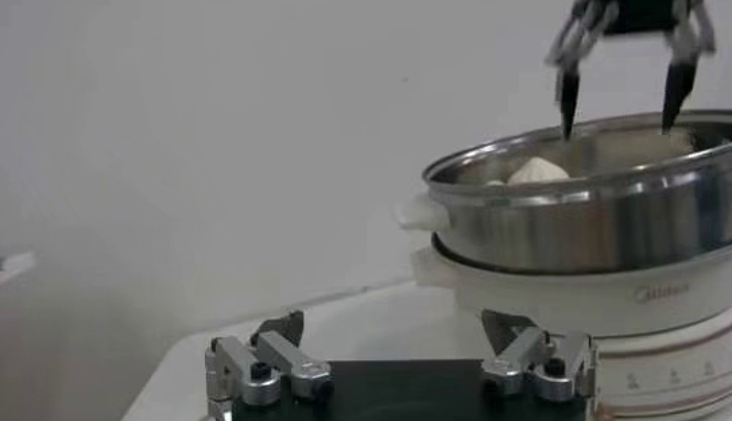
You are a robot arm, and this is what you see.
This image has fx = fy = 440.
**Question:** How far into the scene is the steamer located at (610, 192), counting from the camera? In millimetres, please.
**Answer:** 301 millimetres

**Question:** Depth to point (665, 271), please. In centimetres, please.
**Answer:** 30.4 centimetres

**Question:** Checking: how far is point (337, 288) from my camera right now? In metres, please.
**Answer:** 0.752 metres

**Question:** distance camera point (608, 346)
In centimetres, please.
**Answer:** 33.0 centimetres

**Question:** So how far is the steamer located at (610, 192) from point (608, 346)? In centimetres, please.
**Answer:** 12.0 centimetres

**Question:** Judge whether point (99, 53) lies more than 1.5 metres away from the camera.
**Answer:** no

